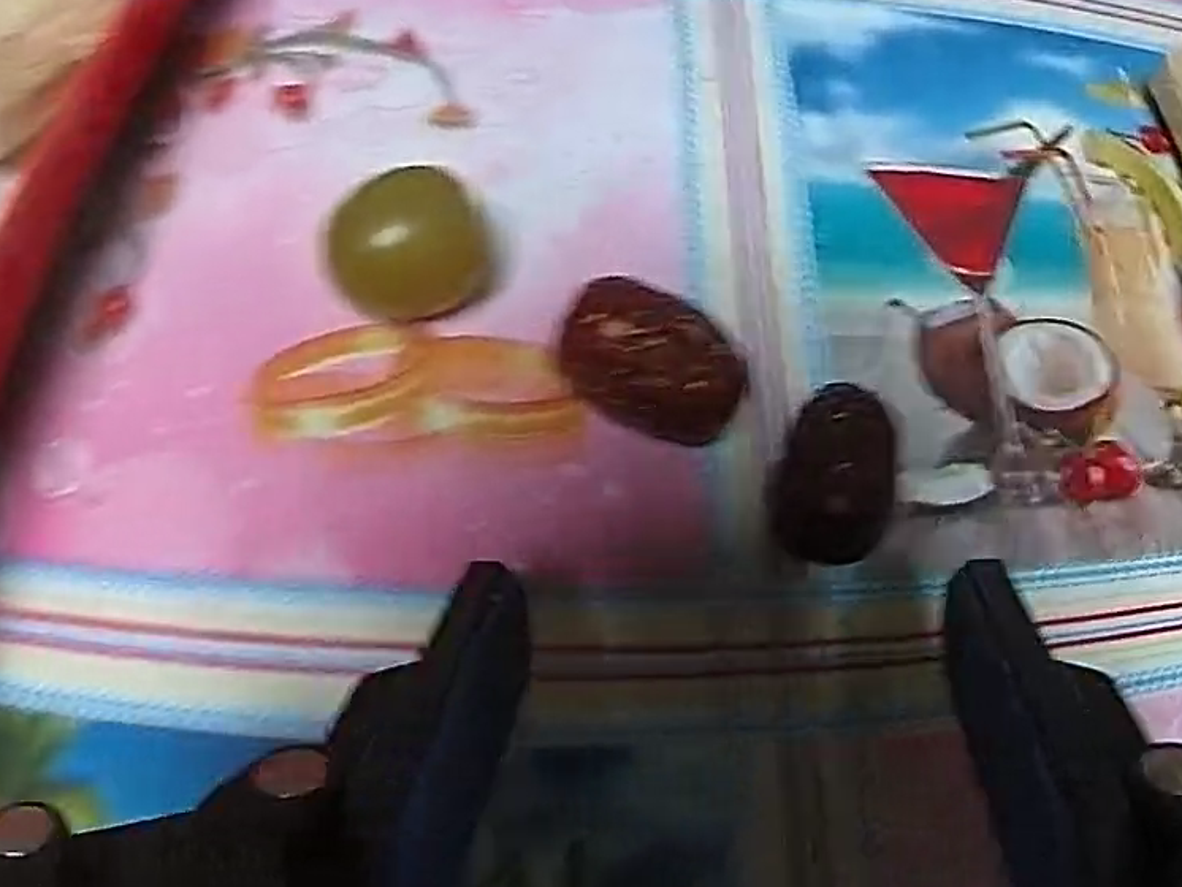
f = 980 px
Operator: If the fingers spread to 1 cm, is the dark wrinkled date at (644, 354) narrow enough for them? Answer yes or no.
Robot: No
Operator: Toward which side of the frame must the green fruit at (406, 246) be moved to get to the dark wrinkled date? Say left or right.
Robot: right
